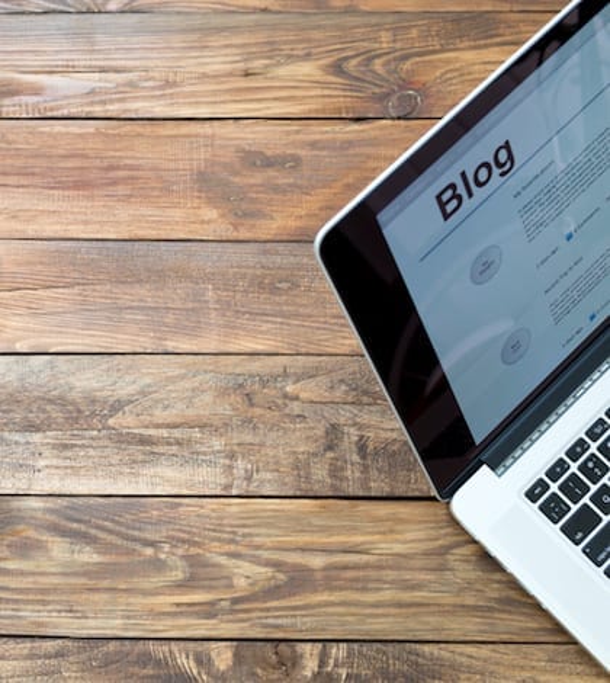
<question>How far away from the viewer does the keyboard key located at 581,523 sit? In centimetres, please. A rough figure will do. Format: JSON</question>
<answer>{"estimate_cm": 108}</answer>
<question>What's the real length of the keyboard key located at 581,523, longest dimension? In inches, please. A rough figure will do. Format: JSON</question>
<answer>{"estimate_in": 1}</answer>
